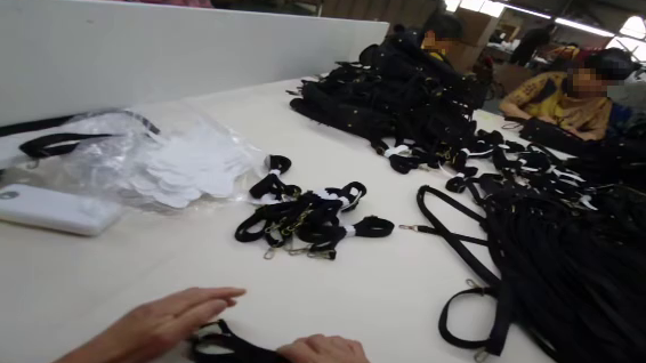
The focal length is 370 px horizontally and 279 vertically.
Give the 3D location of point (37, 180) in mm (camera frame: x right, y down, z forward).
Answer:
(-442, -2, 663)

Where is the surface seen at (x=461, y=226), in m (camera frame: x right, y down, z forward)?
(0.286, 0.124, 0.718)

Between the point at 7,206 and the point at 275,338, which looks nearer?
the point at 275,338

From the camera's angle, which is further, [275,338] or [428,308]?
[428,308]

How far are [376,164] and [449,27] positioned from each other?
4.049 feet

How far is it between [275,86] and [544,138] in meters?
1.110

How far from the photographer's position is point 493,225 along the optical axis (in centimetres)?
70.6

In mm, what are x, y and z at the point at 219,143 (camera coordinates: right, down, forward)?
(-196, -98, 766)

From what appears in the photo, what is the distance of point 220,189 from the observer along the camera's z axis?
2.244 ft

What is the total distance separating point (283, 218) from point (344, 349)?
0.296 metres

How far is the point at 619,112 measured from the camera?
5.739 m

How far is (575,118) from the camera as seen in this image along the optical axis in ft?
5.218

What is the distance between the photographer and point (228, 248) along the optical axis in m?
0.597

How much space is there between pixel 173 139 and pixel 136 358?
526mm

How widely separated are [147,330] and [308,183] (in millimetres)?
447

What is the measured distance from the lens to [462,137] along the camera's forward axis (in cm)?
109.1

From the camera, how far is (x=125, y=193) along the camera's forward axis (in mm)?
623

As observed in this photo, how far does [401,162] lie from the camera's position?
37.91 inches

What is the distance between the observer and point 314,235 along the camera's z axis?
2.068 feet

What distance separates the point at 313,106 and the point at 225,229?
2.091ft

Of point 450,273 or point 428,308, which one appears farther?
point 450,273
